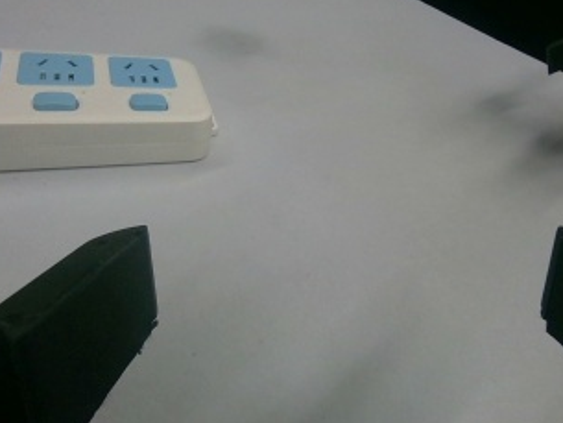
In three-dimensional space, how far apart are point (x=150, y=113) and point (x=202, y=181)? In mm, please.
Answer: 44 mm
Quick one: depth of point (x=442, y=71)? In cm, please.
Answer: 41.3 cm
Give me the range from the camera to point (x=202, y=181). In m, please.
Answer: 0.229 m
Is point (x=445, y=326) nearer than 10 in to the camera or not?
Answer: yes
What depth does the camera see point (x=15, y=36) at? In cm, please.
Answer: 29.1 cm
